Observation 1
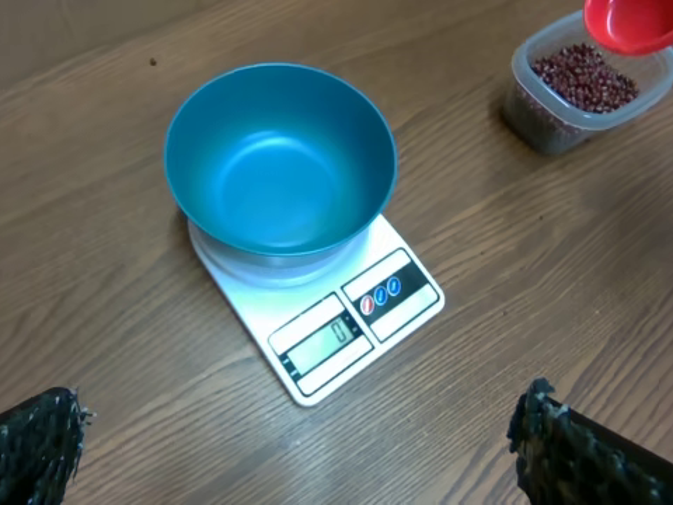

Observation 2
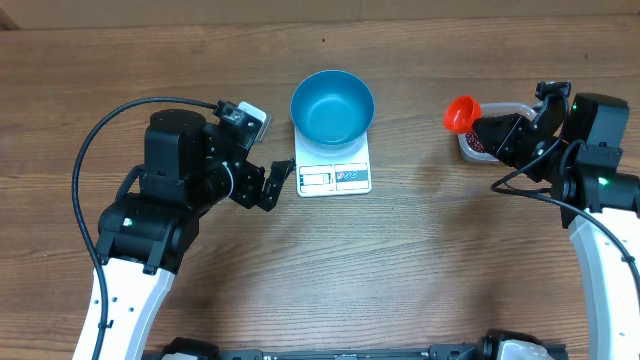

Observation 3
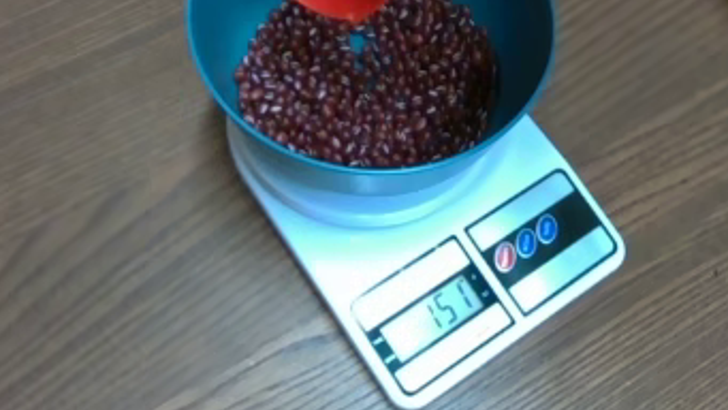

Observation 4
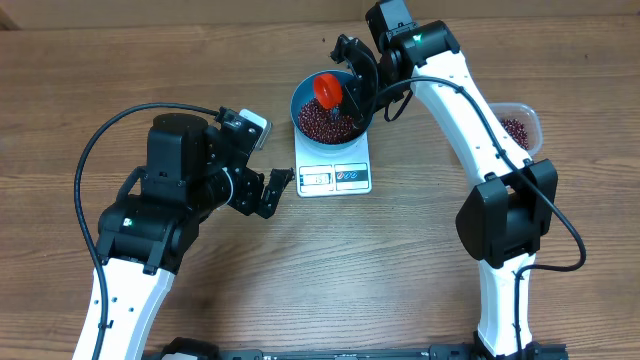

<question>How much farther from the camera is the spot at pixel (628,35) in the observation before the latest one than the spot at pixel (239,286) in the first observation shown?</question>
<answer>8.2 cm</answer>
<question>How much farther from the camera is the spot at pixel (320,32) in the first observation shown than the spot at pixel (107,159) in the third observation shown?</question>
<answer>13.0 cm</answer>
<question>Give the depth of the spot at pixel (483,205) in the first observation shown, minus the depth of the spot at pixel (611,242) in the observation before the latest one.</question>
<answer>8.8 cm</answer>
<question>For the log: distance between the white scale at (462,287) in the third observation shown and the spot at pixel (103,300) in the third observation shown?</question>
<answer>Around 18.3 cm</answer>
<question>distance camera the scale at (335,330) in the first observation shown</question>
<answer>Around 36.0 cm</answer>
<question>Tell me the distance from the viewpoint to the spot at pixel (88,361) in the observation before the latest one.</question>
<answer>Around 35.1 cm</answer>
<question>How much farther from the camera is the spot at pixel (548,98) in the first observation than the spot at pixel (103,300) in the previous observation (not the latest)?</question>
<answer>6.2 cm</answer>
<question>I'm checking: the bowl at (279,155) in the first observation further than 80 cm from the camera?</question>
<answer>No</answer>
